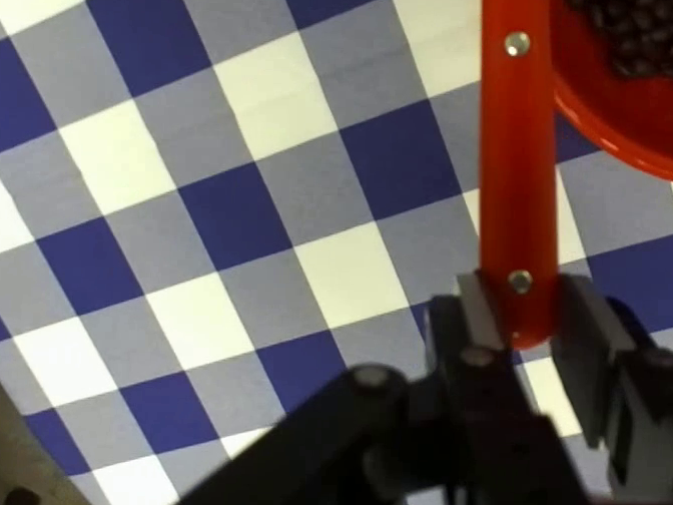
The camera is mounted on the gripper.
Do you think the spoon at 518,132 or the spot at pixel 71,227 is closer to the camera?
the spoon at 518,132
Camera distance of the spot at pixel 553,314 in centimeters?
16.1 centimeters
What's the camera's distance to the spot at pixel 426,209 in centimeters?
31.7 centimeters
